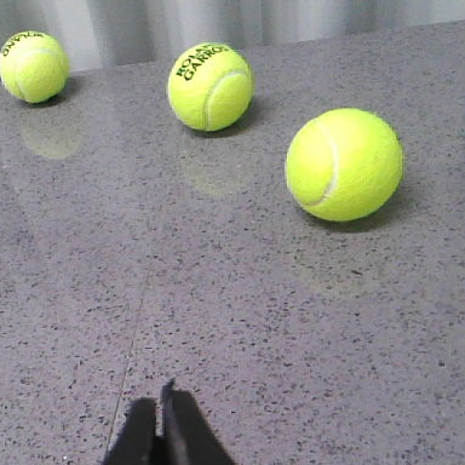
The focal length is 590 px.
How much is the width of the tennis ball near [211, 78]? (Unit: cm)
6.6 cm
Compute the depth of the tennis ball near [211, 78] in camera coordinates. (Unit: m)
0.451 m
